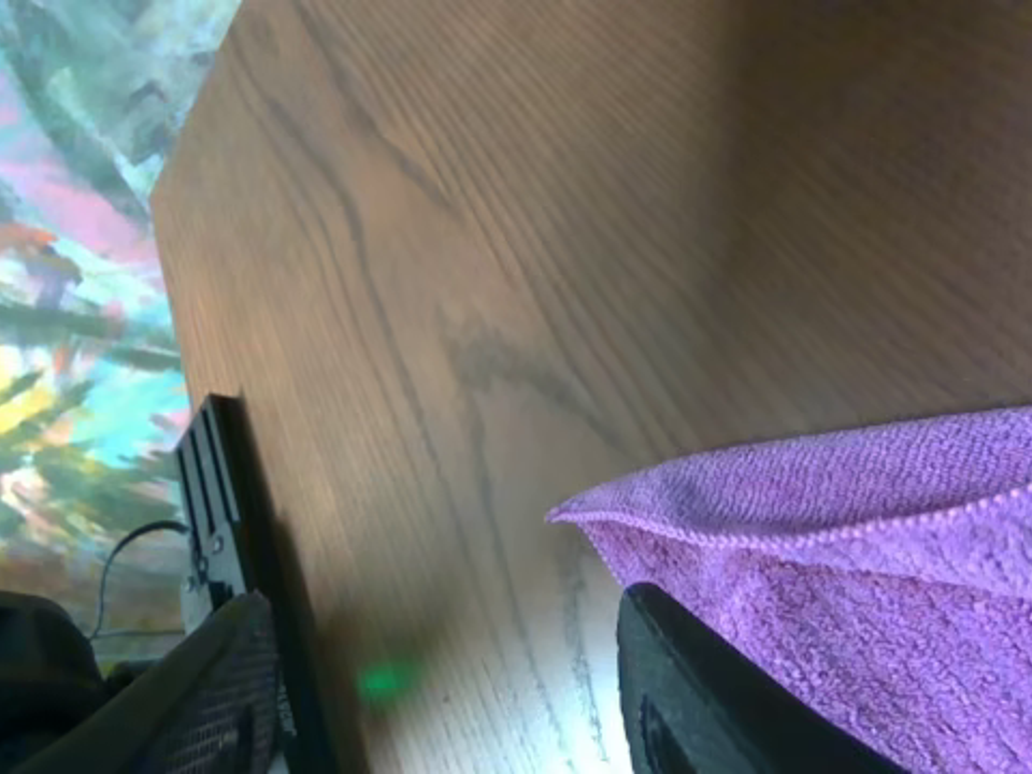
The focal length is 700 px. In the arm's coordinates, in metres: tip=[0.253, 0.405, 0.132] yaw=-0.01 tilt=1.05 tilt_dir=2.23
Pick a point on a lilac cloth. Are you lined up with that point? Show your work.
Lilac cloth: pixel (895, 555)
Where the gripper would land if lowered straight down: (813, 629)
Error right in the picture ~ 0.023 m
Error up in the picture ~ 0.017 m
Picture right, in the arm's axes = (cos(yaw), sin(yaw)) = (cos(-0.01), sin(-0.01)) = (1.000, -0.010)
Picture up, in the arm's axes = (-sin(yaw), cos(yaw)) = (0.010, 1.000)
Move = error right * picture right + error up * picture up = 0.023 * (1.000, -0.010) + 0.017 * (0.010, 1.000) = (0.023, 0.017) m
Target = tip + move = (0.253, 0.405) + (0.023, 0.017) = (0.276, 0.422) m
Distance to move = sqrt(0.023**2 + 0.017**2) = 0.029 m
Lined up (within 0.02 m)? 0.029 >= 0.02, so no
